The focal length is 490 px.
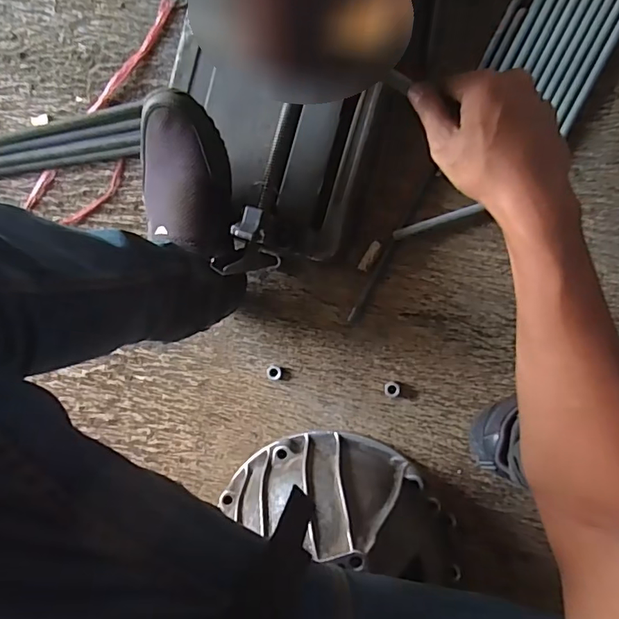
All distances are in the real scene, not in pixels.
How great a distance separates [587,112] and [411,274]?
0.919 ft

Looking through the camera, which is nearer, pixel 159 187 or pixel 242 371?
pixel 159 187

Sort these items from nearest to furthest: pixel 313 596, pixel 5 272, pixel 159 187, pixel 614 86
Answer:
pixel 5 272
pixel 313 596
pixel 159 187
pixel 614 86

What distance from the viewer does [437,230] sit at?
24.00 inches

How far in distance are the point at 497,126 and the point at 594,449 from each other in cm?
21.4

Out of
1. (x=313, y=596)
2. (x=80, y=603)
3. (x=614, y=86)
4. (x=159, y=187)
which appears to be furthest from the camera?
(x=614, y=86)

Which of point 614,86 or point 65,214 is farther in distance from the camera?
point 65,214

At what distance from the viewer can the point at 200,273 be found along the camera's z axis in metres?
0.489

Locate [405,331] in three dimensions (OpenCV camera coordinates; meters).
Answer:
(0.124, 0.028, 0.628)

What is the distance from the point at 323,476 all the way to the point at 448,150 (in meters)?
0.390

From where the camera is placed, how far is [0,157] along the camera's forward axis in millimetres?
670

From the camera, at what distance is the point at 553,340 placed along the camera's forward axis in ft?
1.036

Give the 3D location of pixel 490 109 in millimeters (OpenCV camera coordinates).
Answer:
(120, -132, 321)

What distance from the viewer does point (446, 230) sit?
0.609 meters

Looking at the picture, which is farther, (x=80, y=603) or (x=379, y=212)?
(x=379, y=212)

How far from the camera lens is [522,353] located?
0.340 m

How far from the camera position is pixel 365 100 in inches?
21.83

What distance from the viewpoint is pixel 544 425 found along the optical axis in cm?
32.3

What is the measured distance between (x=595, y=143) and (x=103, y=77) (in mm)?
644

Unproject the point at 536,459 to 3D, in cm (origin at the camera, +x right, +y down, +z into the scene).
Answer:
(15.5, 10.2, 33.0)

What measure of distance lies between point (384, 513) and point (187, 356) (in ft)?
1.086

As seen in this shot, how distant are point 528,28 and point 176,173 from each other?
45.2 centimetres

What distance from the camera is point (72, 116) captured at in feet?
2.211
